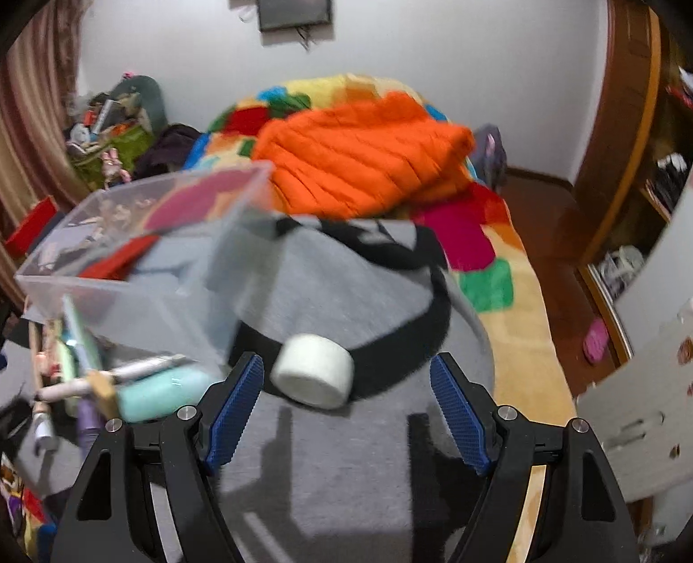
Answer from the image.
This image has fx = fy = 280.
Locate a white round jar and estimate the distance from the camera (centimetres).
Answer:
x=313, y=378, 12.3 cm
How far is the surface at x=184, y=251 from me, looking through this camera?
Answer:
Looks like 25.0 cm.
Which lies at a shorter distance from the camera: the surface at x=260, y=319 or the orange jacket?
Answer:
It's the surface at x=260, y=319.
At which pixel can you see the bin, and how far away, in centimetres?
Answer:
x=141, y=259, 24.0 cm
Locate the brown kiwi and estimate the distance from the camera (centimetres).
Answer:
I can't tell, because I don't see any brown kiwi.
Find a colourful quilt and give the pixel.
Answer:
x=480, y=241
